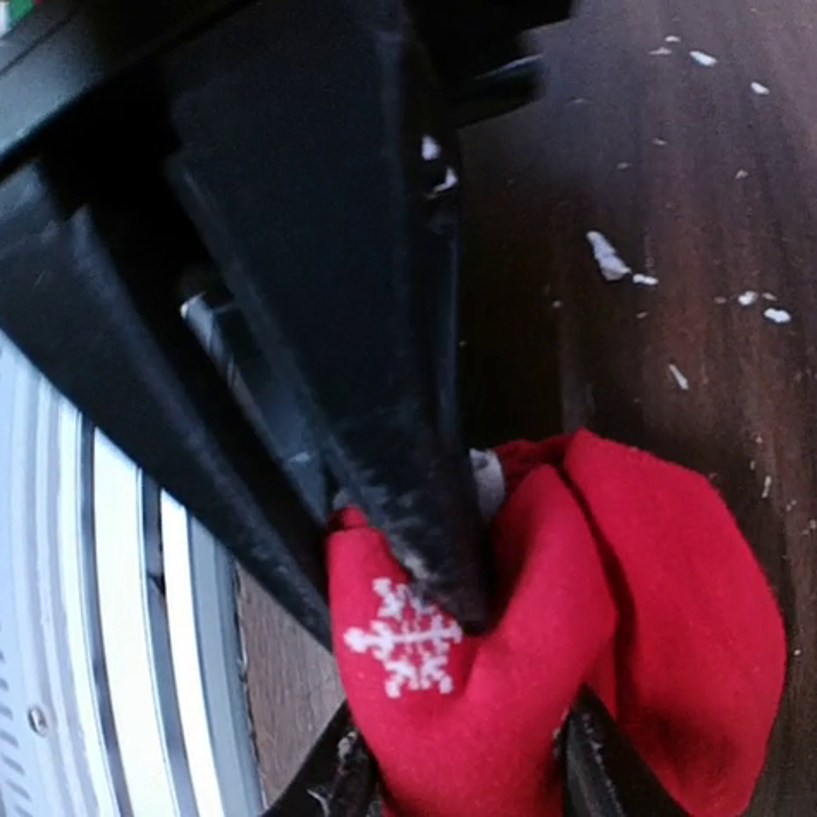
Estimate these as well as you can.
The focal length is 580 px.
To push the white strip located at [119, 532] off the farther of the photo's left and right edges, which side of it do I poke, right or left?
[1] right
[2] left
[2] left
From which side should air be blown at the red fabric located at [635, 585] to move it away from the photo's middle, right or left?
[1] right
[2] left
[2] left
